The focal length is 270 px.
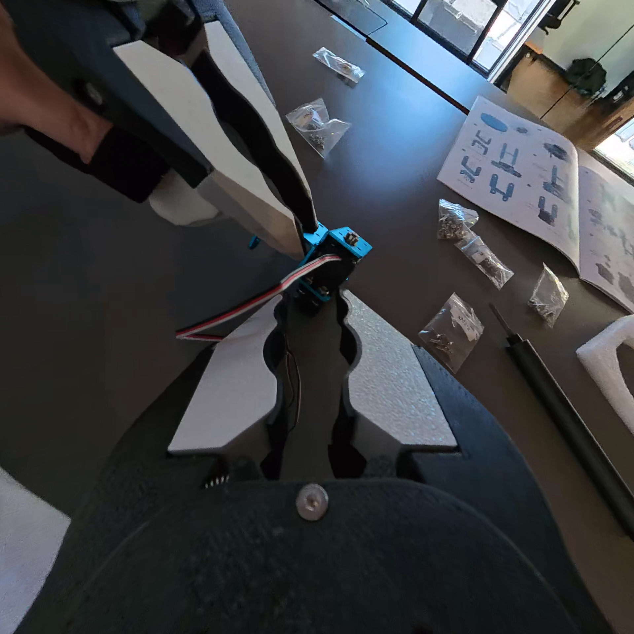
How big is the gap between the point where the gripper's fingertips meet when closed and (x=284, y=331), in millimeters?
39

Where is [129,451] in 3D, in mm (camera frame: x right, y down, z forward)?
(-44, 32, 63)

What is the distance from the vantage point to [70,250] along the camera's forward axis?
156 mm

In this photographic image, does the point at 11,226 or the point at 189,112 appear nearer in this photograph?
the point at 189,112

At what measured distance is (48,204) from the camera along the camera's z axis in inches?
6.41

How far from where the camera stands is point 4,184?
0.523 ft

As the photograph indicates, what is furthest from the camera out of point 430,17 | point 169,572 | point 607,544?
point 430,17

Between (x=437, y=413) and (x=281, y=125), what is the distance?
0.514 feet

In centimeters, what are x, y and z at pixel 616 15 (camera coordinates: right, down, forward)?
(338.4, -339.9, 300.0)

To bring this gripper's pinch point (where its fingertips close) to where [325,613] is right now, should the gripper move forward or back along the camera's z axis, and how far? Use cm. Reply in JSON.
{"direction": "back", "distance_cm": 11.5}

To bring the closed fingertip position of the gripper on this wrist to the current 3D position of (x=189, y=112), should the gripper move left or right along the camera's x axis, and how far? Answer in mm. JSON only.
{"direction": "left", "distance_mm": 46}

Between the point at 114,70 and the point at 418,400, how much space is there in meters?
0.134

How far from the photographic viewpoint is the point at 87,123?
0.097 metres

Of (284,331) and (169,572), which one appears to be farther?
(284,331)

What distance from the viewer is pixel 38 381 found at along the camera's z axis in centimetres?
12.8

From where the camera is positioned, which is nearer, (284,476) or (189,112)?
(189,112)

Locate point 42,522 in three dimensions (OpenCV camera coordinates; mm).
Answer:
(-114, 85, 110)

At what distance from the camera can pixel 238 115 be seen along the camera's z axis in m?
0.131

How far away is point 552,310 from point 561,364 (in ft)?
0.171

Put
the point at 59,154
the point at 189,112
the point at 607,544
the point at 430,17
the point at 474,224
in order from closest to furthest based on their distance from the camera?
the point at 189,112 → the point at 59,154 → the point at 607,544 → the point at 474,224 → the point at 430,17

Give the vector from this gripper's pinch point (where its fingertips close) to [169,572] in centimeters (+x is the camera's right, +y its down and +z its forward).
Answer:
(-2.2, 5.4, -11.1)

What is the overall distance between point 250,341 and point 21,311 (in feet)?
0.442

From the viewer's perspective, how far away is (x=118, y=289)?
0.156 m

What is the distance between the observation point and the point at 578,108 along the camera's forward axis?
3361 mm

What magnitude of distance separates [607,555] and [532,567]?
0.245m

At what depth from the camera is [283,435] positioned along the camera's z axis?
150 mm
